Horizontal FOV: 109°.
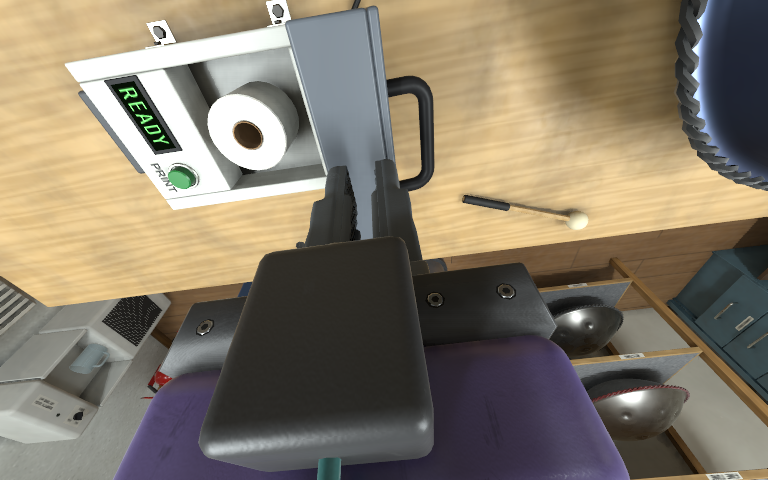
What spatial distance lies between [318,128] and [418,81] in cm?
6.9

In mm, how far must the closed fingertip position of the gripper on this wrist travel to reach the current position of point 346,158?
31

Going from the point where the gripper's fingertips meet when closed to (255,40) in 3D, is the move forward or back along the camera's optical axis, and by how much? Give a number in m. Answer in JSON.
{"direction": "forward", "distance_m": 0.072}

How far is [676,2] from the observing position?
309 millimetres

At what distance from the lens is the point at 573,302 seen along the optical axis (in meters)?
1.767

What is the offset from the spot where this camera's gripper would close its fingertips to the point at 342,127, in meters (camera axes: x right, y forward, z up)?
(-0.014, 0.008, 0.035)

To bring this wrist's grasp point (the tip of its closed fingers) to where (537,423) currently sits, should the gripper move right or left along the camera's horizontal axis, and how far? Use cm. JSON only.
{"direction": "right", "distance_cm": 3.8}

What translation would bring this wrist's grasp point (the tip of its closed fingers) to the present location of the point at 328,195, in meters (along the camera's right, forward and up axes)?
(-0.015, -0.028, -0.011)

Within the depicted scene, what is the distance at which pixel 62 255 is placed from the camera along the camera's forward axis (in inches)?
19.80

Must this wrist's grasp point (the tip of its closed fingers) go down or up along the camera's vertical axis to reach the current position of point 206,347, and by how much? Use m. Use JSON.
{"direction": "down", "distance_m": 0.058}

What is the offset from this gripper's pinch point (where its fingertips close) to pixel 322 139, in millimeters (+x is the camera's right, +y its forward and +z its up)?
(-26, 9, 29)

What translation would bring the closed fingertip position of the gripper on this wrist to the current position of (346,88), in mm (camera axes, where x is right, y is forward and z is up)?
(-10, -4, 52)

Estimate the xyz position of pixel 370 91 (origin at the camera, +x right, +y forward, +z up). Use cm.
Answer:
(-0.8, 15.4, 8.3)

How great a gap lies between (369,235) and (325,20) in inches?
5.25

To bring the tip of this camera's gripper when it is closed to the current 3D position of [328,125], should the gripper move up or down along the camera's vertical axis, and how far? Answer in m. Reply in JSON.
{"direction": "up", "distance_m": 0.036}

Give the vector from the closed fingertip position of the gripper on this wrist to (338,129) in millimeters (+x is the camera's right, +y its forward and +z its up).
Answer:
(-16, 8, 34)

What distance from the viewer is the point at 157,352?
6.818 feet

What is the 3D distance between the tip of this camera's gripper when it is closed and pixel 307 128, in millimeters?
199

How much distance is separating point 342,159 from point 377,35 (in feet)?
0.221

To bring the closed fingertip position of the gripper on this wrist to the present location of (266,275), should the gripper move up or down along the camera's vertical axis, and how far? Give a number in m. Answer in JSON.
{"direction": "down", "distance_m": 0.038}
